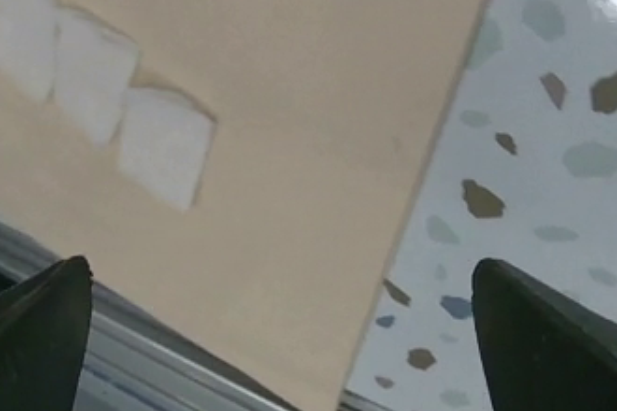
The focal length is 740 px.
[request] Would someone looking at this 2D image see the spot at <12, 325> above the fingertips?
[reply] No.
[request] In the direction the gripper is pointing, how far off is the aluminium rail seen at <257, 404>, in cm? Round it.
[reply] I'd say 10cm.
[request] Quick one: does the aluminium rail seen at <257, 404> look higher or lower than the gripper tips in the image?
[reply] In the image, the aluminium rail seen at <257, 404> appears lower than the gripper tips.
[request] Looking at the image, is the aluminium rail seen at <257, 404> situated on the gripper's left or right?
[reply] left
